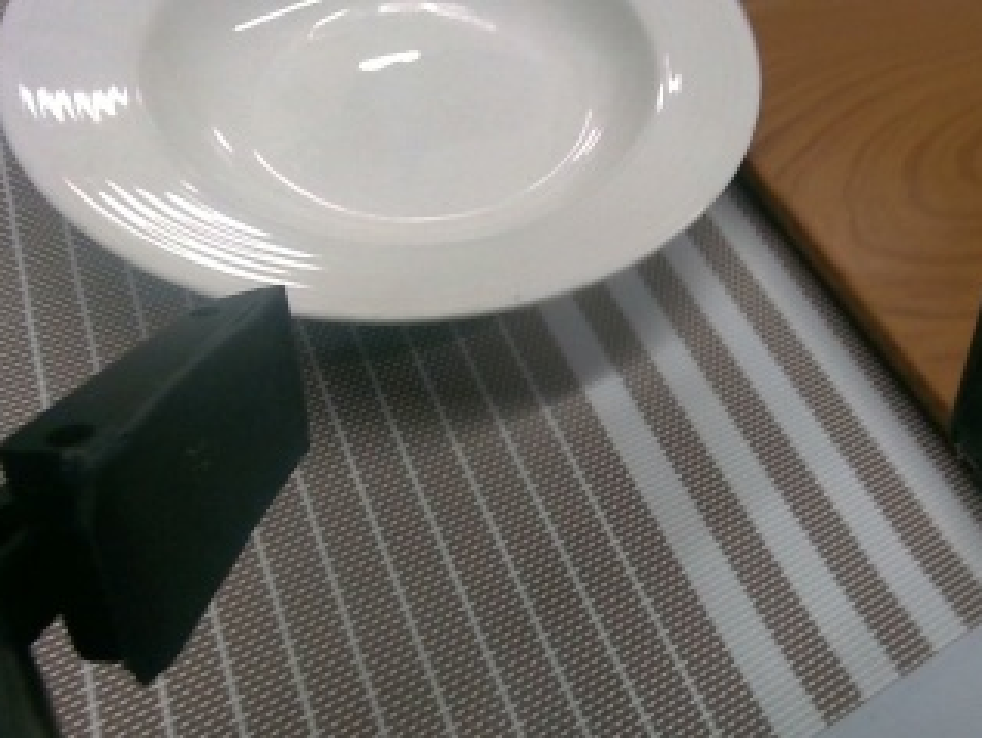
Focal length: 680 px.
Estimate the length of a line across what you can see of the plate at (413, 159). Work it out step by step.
True size ~ 17.8 cm
Edge pixels: (20, 161), (738, 161)
Apparent size = 738 - 20 = 718 px
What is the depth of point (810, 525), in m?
0.174
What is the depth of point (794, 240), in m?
0.216
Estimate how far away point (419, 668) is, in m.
0.147
